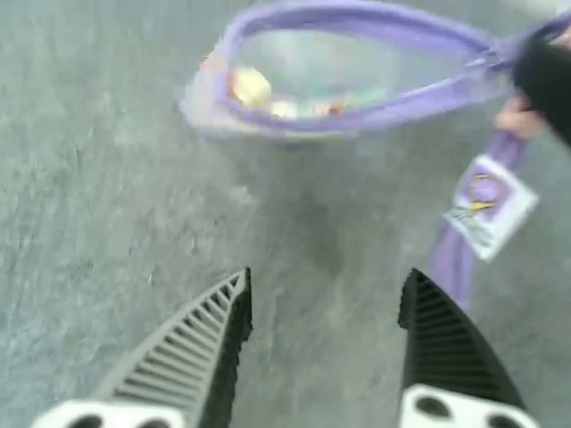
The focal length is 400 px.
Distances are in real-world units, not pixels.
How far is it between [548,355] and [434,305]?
0.351 metres

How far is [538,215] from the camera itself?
1.320ft

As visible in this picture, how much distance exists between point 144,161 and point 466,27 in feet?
1.174

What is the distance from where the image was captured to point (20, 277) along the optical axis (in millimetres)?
270

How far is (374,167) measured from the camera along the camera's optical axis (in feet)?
1.193

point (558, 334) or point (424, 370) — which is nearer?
point (424, 370)

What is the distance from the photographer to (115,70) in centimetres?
31.8

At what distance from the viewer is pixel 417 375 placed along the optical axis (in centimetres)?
8.4

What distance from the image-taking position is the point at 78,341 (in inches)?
10.68

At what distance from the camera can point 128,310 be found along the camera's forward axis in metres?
0.284

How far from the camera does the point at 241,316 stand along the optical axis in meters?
0.118

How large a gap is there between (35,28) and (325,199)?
0.263 m

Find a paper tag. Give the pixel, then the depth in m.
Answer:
(491, 205), 0.146 m

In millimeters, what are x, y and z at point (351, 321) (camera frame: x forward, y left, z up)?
(327, -55, -87)

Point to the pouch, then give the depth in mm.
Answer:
(348, 80), 374 mm

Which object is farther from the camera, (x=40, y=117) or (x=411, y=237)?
(x=411, y=237)

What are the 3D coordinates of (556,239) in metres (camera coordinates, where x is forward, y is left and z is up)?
(0.402, -0.272, -0.024)

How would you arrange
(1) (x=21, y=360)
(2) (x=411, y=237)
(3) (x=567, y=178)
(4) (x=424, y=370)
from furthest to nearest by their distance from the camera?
1. (3) (x=567, y=178)
2. (2) (x=411, y=237)
3. (1) (x=21, y=360)
4. (4) (x=424, y=370)

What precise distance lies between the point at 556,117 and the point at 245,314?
108mm
